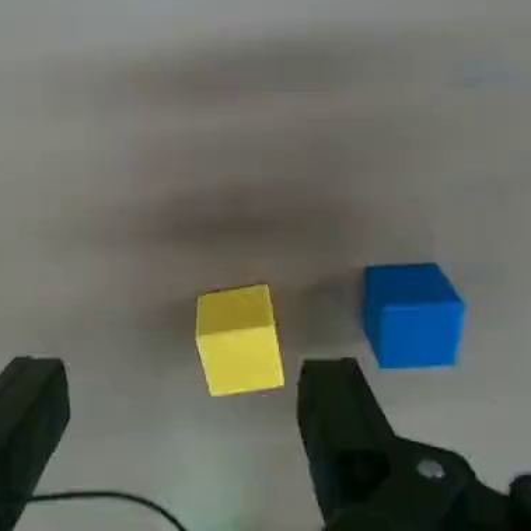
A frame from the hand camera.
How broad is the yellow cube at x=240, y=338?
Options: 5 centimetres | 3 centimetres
5 centimetres
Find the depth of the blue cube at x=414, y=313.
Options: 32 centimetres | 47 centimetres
32 centimetres
